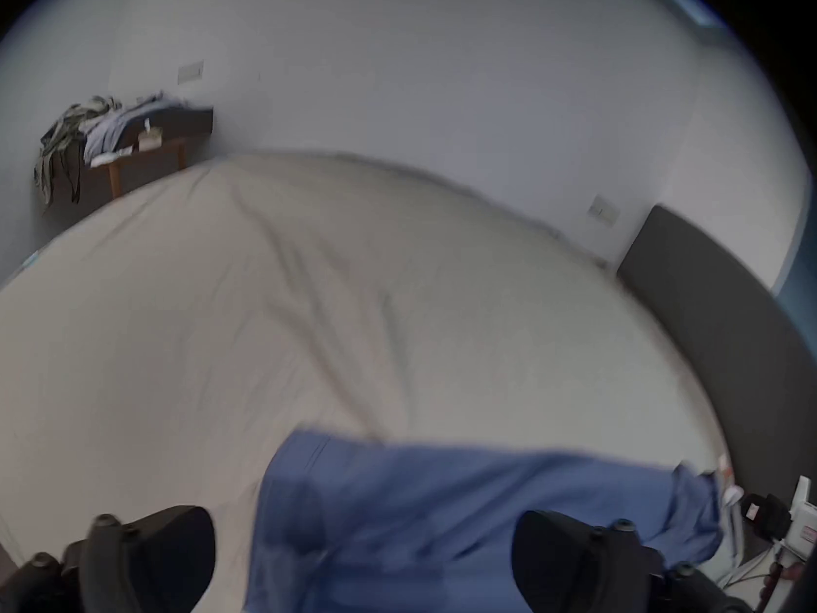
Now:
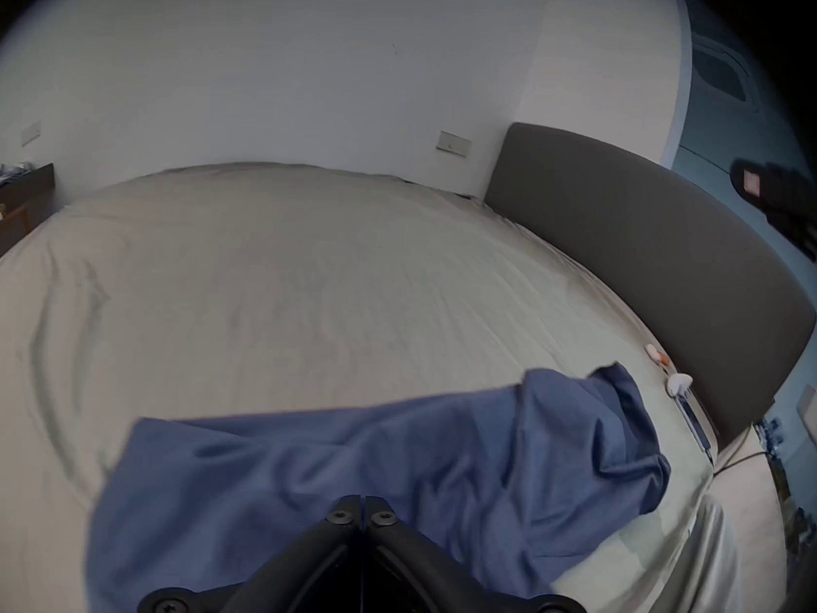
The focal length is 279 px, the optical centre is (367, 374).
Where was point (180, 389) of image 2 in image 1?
[505, 425]
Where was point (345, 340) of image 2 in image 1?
[581, 412]
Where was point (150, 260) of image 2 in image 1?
[410, 272]
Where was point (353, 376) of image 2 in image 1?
[589, 441]
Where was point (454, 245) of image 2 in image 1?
[614, 331]
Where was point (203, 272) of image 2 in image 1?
[473, 311]
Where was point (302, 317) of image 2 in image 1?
[557, 385]
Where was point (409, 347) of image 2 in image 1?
[608, 425]
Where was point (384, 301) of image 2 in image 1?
[591, 383]
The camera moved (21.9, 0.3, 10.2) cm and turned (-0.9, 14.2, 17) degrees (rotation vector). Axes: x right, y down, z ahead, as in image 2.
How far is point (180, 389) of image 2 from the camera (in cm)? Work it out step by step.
Match in image 1: (505, 425)
Lens distortion: too large to triangulate
Depth by eye ~ 17.8 cm
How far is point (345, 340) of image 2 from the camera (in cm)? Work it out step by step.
Match in image 1: (581, 412)
Lens distortion: too large to triangulate
Depth by eye ~ 24.8 cm
